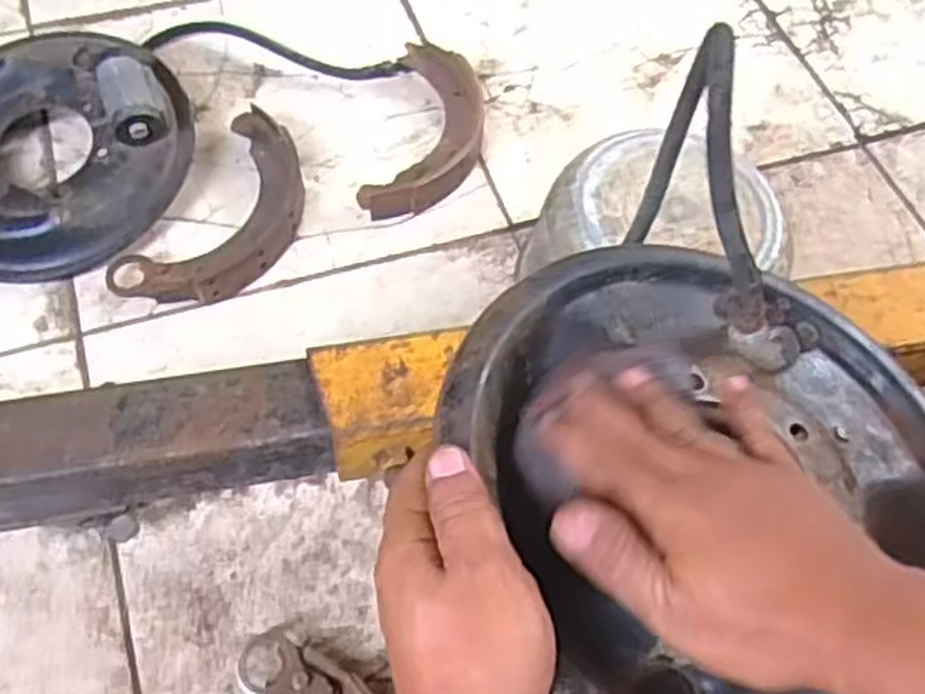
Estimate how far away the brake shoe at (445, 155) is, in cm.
90.4
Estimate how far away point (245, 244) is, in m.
0.83
